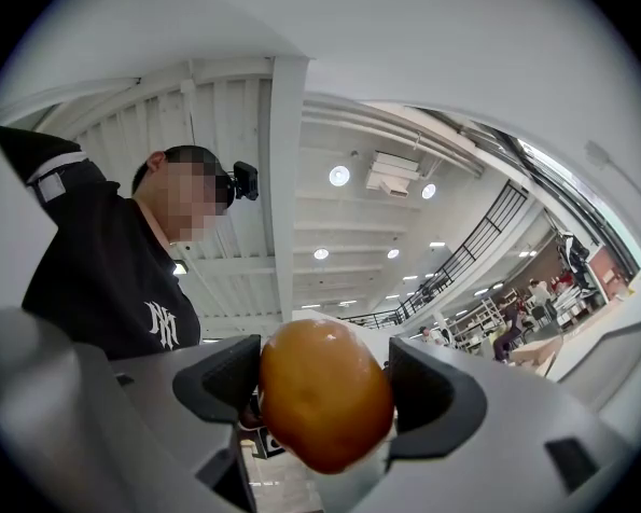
What is the distance between the camera and the point at (334, 283)?
a) 1136 cm b) 745 cm
b

I need the depth offset of the point at (373, 260) relative to the point at (468, 286), please.
a) 715 cm b) 164 cm c) 438 cm d) 268 cm
d

Determine whether the point at (293, 112) or the point at (463, 231) is closer to the camera.
a) the point at (463, 231) b) the point at (293, 112)
b

please estimate depth for the point at (217, 307)
a) 170 cm b) 102 cm c) 466 cm d) 281 cm
d

What's the distance from my viewpoint to the point at (339, 223)?
a) 967 cm b) 529 cm
b

